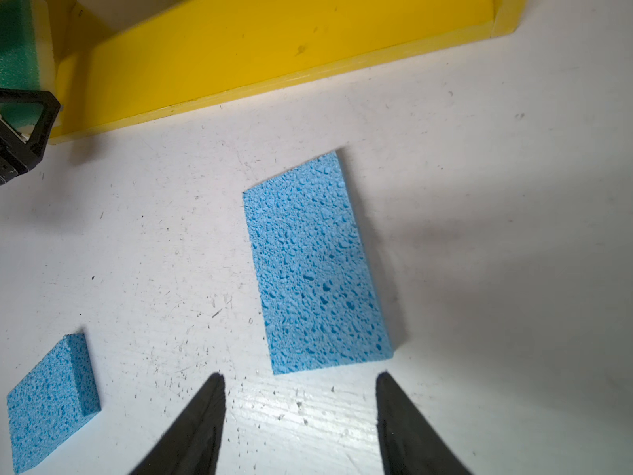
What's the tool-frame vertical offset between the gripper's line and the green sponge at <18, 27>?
A correction of 14.0 cm up.

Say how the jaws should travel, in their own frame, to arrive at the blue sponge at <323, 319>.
Shift 1.5 cm right, 2.7 cm down and 5.9 cm forward.

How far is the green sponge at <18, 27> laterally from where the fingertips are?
Maybe 27.8 cm left.

